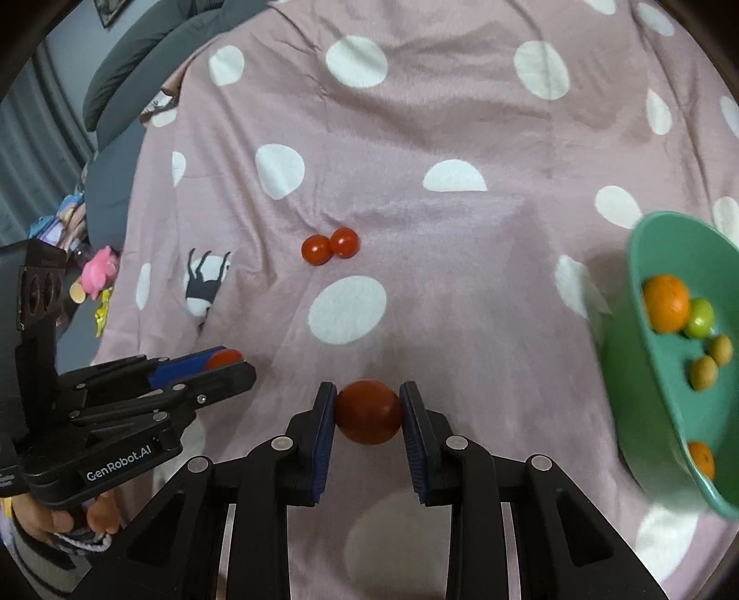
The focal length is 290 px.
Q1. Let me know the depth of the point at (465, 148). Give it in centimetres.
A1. Looks like 25.9 centimetres.

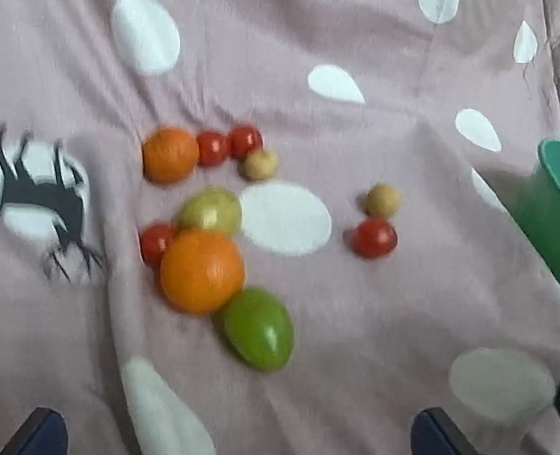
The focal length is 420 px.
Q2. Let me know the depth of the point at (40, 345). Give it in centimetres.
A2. Looks like 19.0 centimetres.

